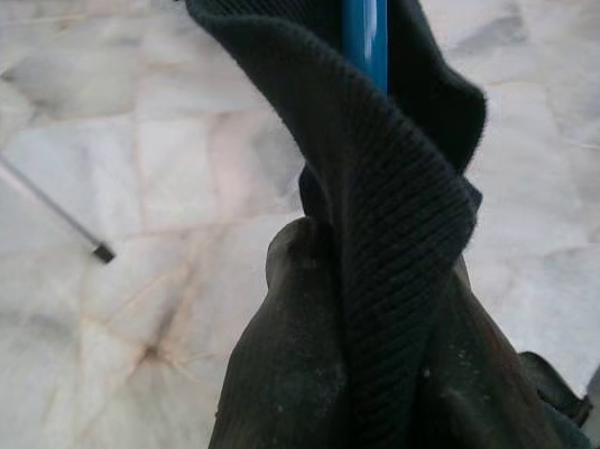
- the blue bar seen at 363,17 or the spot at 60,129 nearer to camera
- The blue bar seen at 363,17 is closer.
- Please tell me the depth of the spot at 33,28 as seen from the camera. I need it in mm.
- Looks like 1058 mm.
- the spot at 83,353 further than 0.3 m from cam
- Yes
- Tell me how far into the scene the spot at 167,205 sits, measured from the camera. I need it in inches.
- About 33.7 in from the camera.
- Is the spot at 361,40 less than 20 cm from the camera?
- Yes
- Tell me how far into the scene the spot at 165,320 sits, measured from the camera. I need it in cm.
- Approximately 77.0 cm.
